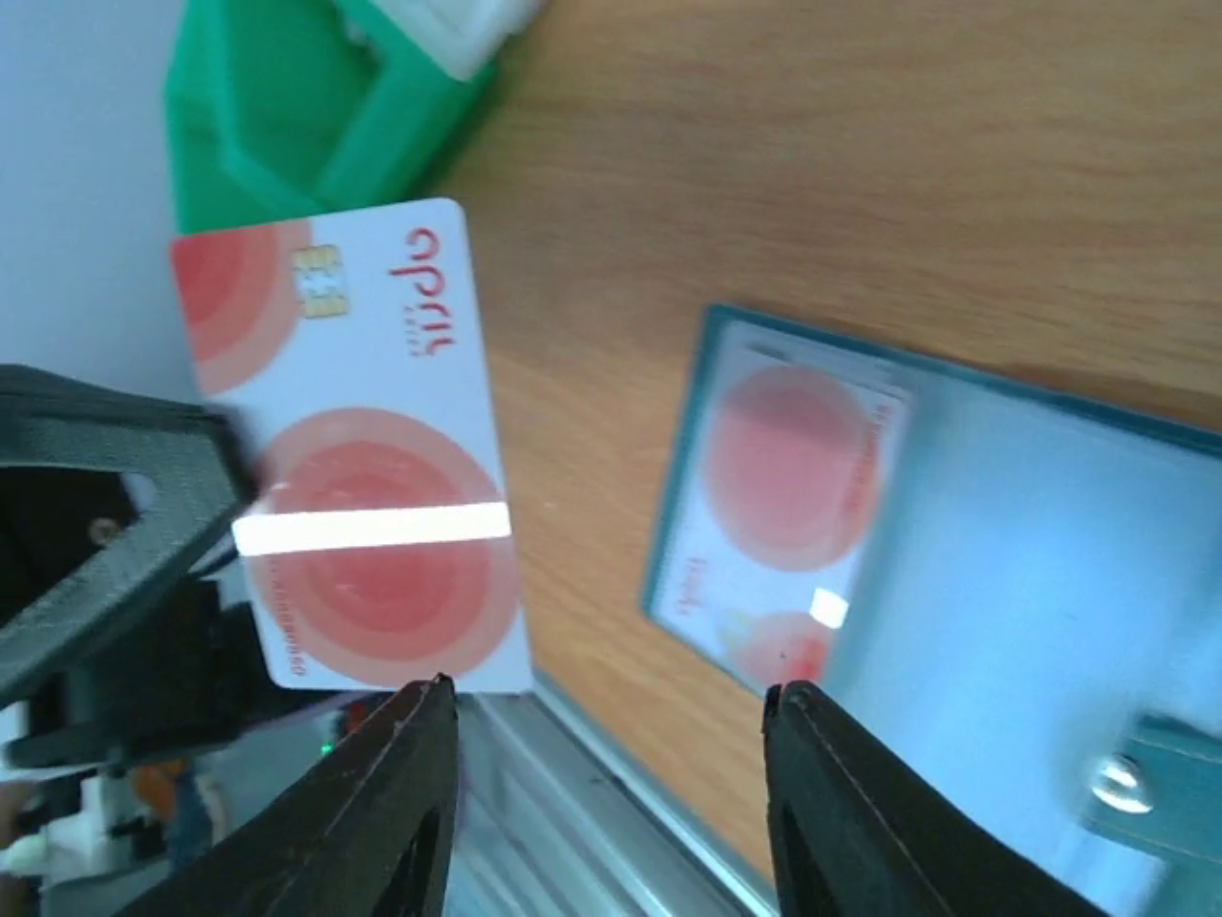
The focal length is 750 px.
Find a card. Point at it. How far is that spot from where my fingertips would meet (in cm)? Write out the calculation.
Where the fingertips would meet: at (610, 719), depth ≈ 9.5 cm
Card: at (333, 325), depth ≈ 12.2 cm
Ahead = object depth − fingertip depth = 12.2 − 9.5 = 2.7 cm
Right of the fingertips ≈ -4.5 cm
Down from the fingertips ≈ -5.5 cm
Straight-line distance = √(ahead² + right² + down²) = √(2.7² + (-4.5)² + (-5.5)²) = 7.6 cm
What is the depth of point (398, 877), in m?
0.079
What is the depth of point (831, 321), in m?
0.197
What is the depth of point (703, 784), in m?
0.236
